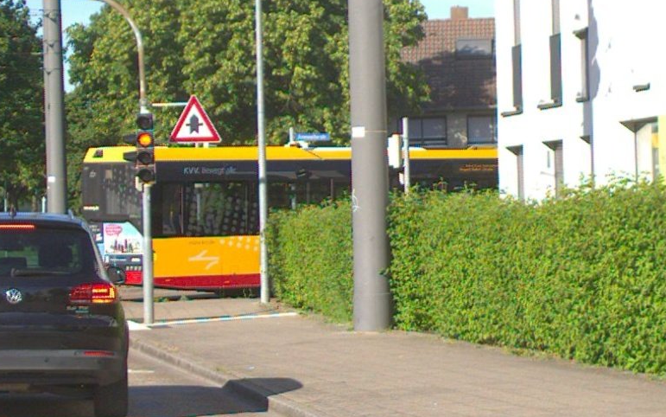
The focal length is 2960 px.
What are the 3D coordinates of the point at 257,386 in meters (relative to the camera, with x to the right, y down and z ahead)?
(-0.69, 1.62, 27.17)

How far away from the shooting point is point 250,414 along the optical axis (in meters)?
23.5

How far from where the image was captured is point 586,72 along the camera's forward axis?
1709 inches

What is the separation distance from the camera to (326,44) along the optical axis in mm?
75611

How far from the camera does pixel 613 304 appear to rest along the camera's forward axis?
89.2 ft

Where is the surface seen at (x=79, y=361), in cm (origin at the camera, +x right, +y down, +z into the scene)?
(-194, 116, 2271)

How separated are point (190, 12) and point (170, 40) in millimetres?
853

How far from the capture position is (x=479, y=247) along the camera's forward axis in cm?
3373

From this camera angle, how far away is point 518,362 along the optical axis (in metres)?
26.8

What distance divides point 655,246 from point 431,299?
12.1 metres

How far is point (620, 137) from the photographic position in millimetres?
41568

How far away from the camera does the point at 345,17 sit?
78.4 metres

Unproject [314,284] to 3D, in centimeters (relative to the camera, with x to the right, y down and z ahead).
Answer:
(-29, 121, 4810)

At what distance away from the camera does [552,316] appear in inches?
1197
